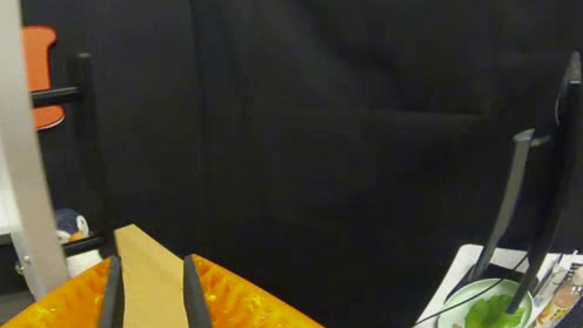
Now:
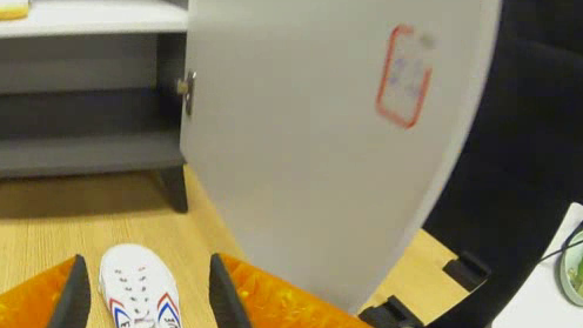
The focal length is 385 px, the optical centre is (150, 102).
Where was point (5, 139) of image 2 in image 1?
out of view
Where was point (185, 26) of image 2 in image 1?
[6, 230]
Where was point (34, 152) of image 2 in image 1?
out of view
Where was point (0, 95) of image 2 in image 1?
out of view
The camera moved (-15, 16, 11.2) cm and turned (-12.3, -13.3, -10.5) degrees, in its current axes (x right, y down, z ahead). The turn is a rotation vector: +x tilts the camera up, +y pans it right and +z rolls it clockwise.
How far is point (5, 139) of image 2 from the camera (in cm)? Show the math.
In image 1: out of view, so can't triangulate
Depth: about 50.7 cm
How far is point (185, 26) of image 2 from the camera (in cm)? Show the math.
In image 1: (6, 230)
Lens distortion: too large to triangulate
Depth: about 43.7 cm
